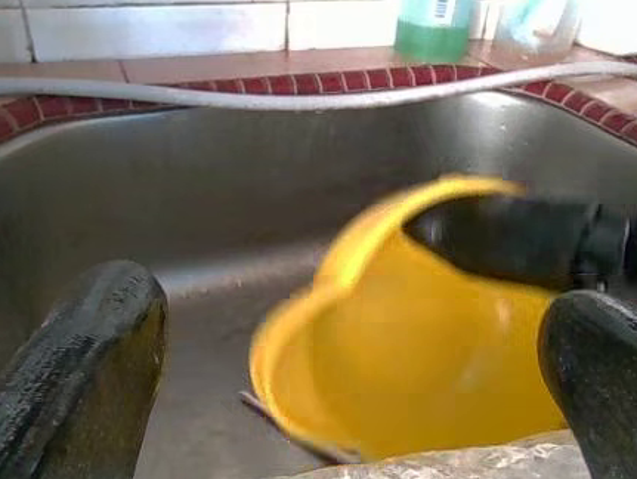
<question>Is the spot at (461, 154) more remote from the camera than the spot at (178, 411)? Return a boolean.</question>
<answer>True</answer>
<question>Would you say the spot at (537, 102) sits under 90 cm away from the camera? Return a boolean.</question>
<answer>True</answer>
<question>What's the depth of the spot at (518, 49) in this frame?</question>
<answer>52.1 cm.</answer>
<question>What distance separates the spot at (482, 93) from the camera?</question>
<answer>47.3 cm.</answer>
